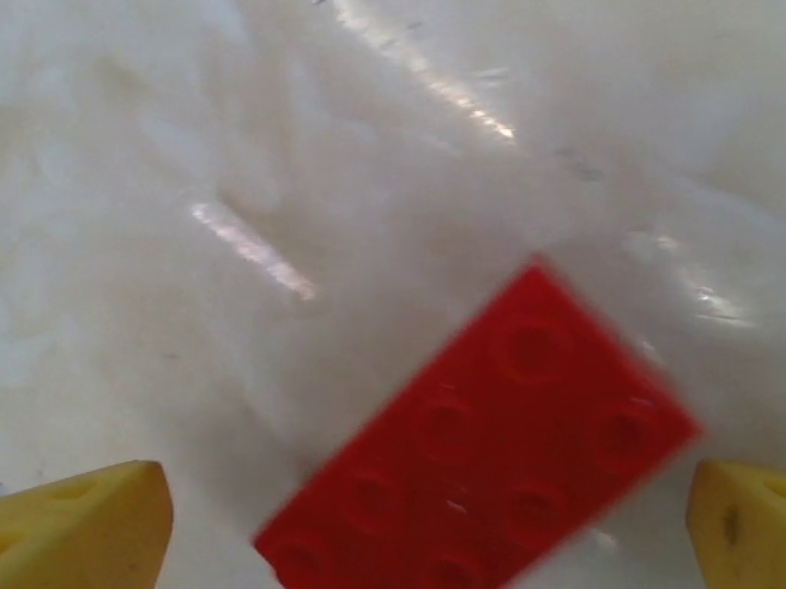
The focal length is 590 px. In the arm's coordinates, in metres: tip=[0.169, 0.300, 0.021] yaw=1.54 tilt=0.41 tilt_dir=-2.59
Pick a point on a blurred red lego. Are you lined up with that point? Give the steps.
Blurred red lego: at (480, 450)
Going straight down, the gripper lands at: (431, 491)
Error right in the picture ≈ 0.010 m
Error up in the picture ≈ 0.011 m
Picture right, in the arm's axes = (cos(yaw), sin(yaw)) = (cos(1.54), sin(1.54)) = (0.031, 1.000)
Picture up, in the arm's axes = (-sin(yaw), cos(yaw)) = (-1.000, 0.031)
Move = error right × picture right + error up × picture up = 0.010 × (0.031, 1.000) + 0.011 × (-1.000, 0.031) = (-0.011, 0.010) m
New position = tip + move = (0.169, 0.300) + (-0.011, 0.010) = (0.158, 0.310) m
Distance to move = √((-0.011)² + 0.010²) = 0.015 m
Lined up (within 0.02 m)? 0.015 < 0.02, so yes
